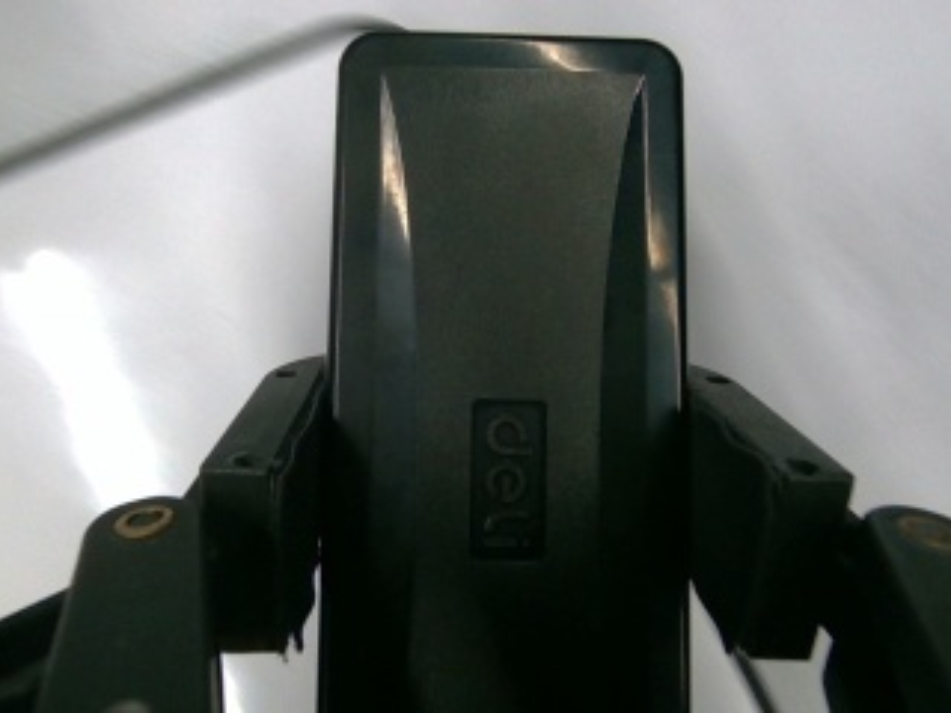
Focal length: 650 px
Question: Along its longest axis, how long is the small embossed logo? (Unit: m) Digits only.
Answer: 0.018

